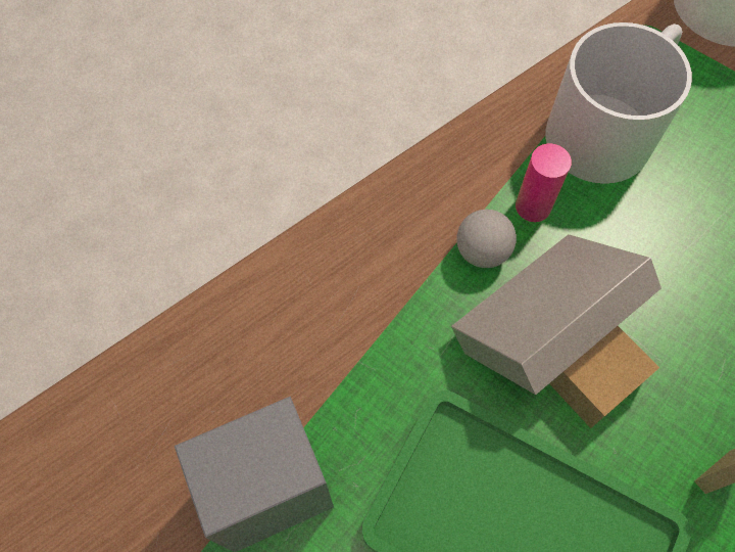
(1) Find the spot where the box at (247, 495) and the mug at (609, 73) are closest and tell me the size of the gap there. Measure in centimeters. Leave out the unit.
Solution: 27
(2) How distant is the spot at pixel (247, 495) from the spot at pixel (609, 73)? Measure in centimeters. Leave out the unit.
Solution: 40
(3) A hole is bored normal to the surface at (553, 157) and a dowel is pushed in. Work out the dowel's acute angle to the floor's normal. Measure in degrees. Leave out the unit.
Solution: 0
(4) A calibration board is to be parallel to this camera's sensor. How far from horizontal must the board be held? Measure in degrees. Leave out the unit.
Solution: 24
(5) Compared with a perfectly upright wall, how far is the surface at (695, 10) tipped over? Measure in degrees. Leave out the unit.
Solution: 0
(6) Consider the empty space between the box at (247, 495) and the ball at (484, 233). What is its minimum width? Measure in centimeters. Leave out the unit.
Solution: 16
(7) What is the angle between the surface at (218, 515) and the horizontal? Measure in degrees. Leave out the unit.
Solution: 0
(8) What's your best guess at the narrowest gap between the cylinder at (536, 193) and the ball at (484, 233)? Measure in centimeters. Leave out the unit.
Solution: 2
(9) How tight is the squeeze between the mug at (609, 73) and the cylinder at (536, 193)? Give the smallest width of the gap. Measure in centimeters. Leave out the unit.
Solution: 3
